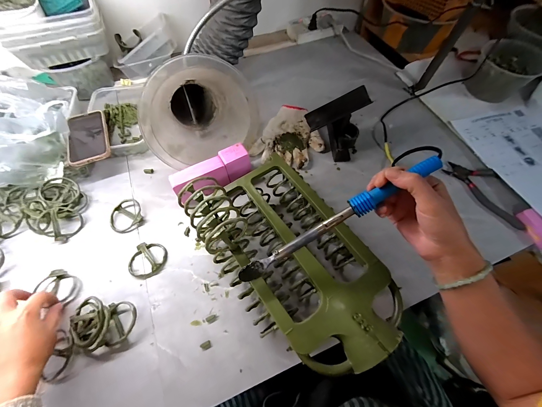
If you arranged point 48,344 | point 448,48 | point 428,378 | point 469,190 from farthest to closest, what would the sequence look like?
1. point 448,48
2. point 469,190
3. point 428,378
4. point 48,344

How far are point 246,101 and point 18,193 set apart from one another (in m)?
0.52

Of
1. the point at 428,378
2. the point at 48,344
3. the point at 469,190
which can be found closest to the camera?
the point at 48,344

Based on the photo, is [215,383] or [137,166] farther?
[137,166]

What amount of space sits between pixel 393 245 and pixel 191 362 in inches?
15.59

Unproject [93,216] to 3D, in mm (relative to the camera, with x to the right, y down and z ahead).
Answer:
(-364, 27, 497)

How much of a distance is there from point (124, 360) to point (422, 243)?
0.46 meters

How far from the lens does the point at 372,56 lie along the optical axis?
2.697 ft

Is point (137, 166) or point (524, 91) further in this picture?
point (524, 91)

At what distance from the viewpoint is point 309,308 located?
406 millimetres

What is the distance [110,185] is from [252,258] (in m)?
0.37

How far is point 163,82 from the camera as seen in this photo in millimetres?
428

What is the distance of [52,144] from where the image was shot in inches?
20.05

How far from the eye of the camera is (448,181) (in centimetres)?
53.7

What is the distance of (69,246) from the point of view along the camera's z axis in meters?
0.47

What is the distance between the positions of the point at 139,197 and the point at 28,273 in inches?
8.93

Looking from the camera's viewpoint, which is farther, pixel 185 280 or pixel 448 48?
pixel 448 48

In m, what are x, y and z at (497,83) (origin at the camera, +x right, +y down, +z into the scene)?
(0.574, -0.304, 0.613)

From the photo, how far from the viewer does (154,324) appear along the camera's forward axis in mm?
398

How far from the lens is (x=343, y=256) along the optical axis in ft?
1.46

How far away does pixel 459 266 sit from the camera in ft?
0.93

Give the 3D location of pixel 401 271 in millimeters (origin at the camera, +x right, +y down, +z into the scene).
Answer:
(241, 124, 445)

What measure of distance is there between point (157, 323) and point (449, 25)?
3.480ft
